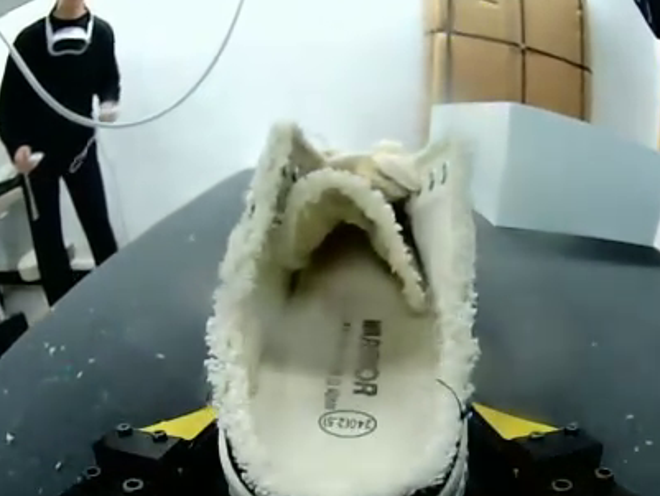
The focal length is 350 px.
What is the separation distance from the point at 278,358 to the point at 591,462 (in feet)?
0.35

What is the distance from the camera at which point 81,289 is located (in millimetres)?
219

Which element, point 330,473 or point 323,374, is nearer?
point 330,473

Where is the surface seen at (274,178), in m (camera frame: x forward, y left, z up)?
(0.120, 0.020, 0.024)

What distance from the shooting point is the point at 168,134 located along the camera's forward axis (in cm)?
152.7

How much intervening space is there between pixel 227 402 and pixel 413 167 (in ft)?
0.46

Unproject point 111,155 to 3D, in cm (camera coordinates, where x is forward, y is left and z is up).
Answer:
(156.3, 117.4, 52.6)

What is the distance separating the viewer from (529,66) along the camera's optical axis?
1193mm

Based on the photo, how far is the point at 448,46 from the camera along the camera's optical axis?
121.1cm

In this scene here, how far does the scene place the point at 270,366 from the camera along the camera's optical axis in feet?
0.38

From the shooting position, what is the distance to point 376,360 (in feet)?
0.40

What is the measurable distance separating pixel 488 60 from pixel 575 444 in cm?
155.0

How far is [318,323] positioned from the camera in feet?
0.47

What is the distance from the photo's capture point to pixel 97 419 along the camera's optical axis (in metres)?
0.11

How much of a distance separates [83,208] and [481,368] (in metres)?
1.47

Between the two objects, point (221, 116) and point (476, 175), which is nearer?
point (476, 175)

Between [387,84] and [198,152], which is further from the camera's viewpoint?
[198,152]

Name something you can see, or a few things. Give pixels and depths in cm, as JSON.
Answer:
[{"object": "shoe", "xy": [343, 277], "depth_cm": 16.5}]
